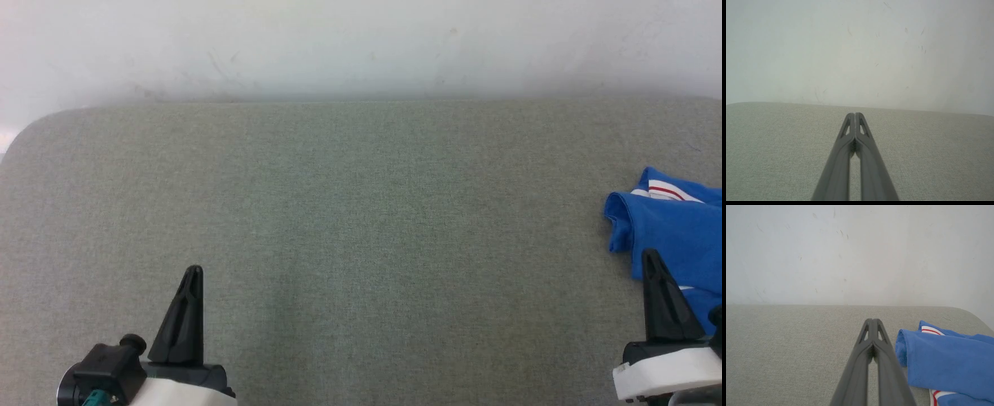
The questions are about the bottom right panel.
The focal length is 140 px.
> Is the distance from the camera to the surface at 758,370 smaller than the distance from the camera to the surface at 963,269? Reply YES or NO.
YES
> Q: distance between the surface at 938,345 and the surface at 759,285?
69.4 cm
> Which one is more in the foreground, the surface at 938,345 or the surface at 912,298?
the surface at 938,345
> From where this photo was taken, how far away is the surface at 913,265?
48.5 cm
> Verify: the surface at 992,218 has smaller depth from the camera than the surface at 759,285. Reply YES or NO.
YES
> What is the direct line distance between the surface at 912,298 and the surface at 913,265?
13.8 cm
